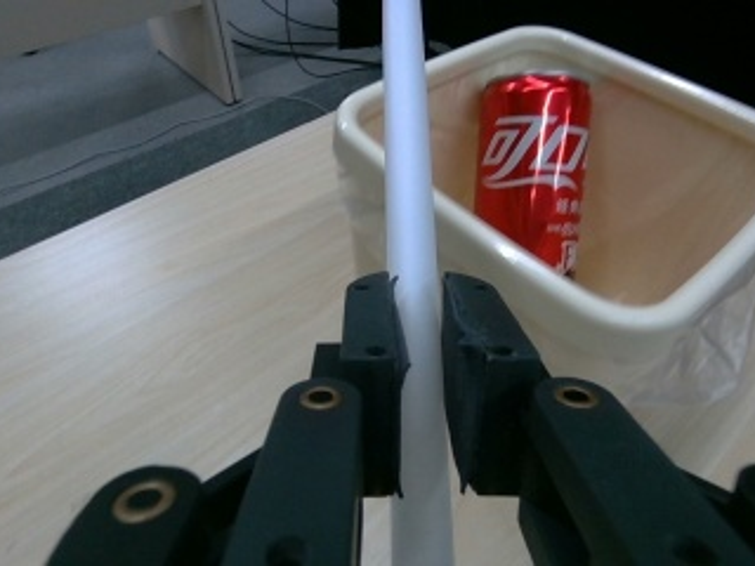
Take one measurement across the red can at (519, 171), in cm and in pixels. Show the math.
True size ~ 5.2 cm
Endpoints: (478, 169), (583, 176)
Apparent size = sqrt((583 - 478)**2 + (176 - 169)**2) = 105 px
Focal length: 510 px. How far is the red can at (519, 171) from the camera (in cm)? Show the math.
Distance from the camera = focal length * true size / apparent size = 510 * 5.2 / 105 = 25.3 cm
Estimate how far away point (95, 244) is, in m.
0.37
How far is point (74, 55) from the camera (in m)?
1.89
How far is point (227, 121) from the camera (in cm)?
161.0
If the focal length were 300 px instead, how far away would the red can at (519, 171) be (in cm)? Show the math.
Distance from the camera = focal length * true size / apparent size = 300 * 5.2 / 105 = 14.9 cm
